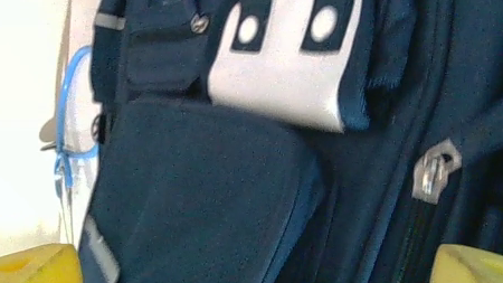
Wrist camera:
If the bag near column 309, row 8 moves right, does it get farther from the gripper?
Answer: yes
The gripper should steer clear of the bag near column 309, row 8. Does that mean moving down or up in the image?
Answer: down
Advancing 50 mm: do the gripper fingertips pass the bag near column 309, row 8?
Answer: no
